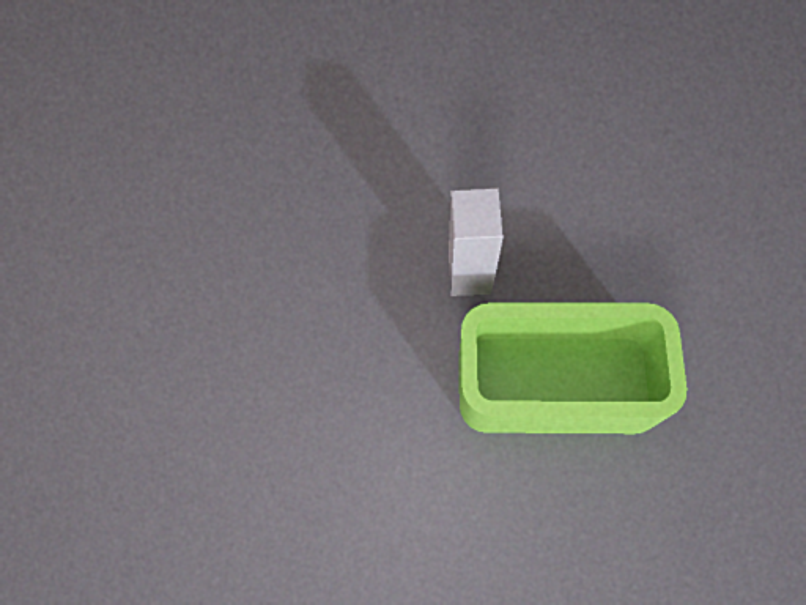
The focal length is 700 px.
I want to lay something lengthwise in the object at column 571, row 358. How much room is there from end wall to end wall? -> 10 centimeters
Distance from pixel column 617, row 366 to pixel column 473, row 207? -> 14 centimeters
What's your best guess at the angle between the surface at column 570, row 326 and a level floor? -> 90 deg
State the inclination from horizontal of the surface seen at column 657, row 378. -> 90 deg
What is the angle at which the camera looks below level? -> 69 deg
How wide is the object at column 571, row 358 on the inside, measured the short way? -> 5 centimeters
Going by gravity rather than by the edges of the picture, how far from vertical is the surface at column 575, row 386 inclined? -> 90 deg
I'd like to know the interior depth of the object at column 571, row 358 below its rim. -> 4 centimeters
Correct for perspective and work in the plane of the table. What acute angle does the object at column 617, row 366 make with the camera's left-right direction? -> 1 deg
